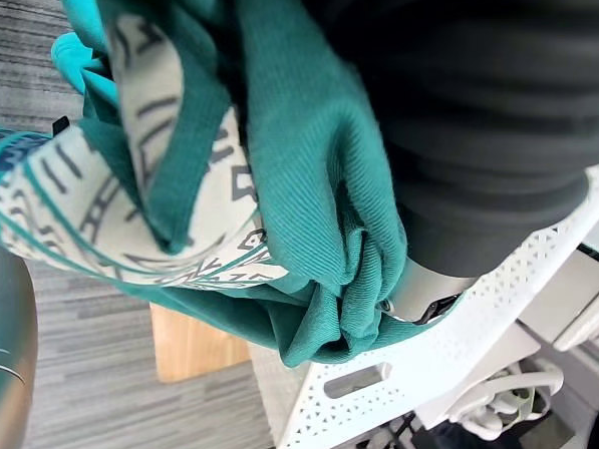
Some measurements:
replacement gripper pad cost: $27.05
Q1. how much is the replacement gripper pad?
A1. $27.05

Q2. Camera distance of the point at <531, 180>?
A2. 62 millimetres

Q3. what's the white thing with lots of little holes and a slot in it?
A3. It's a perforated white panel with a rounded slot cut in it.

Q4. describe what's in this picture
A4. A bunched teal cloth with a white patterned part hangs beside a black ribbed gripper part, above a white perforated panel and a grey wood-look floor.

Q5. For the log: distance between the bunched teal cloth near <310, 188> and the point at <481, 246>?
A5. 50 millimetres

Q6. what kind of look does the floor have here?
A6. grey wood-look planks

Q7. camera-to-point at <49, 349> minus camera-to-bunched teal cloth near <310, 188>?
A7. 792 millimetres

